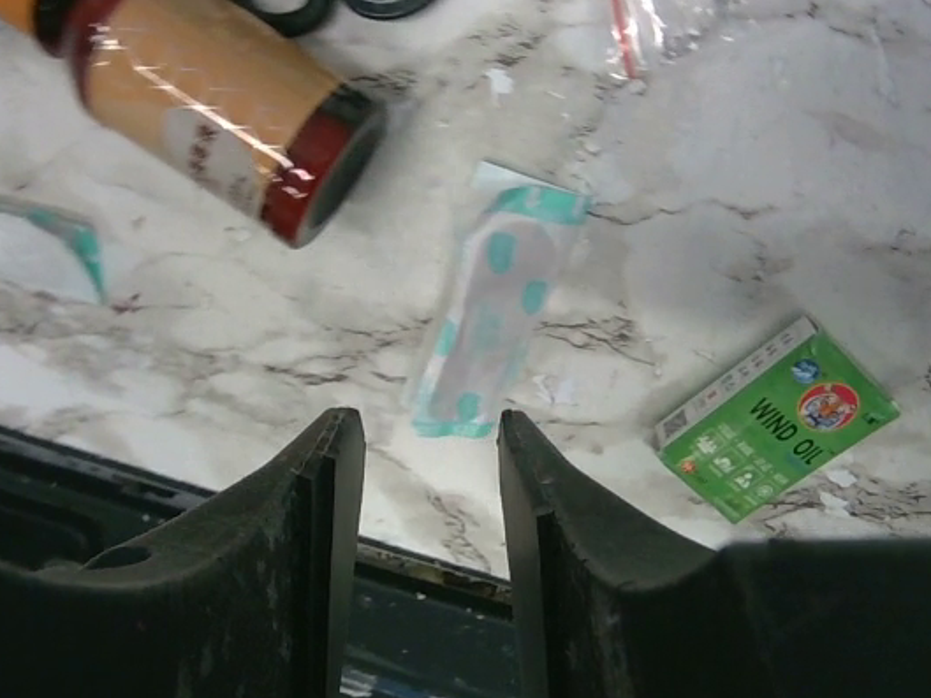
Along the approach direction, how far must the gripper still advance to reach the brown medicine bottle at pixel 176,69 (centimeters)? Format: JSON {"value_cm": 6.7}
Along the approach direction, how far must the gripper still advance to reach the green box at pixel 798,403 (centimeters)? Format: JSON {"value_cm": 2.3}
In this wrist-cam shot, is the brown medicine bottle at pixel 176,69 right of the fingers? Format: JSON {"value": false}
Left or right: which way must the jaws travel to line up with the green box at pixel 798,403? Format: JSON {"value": "right"}
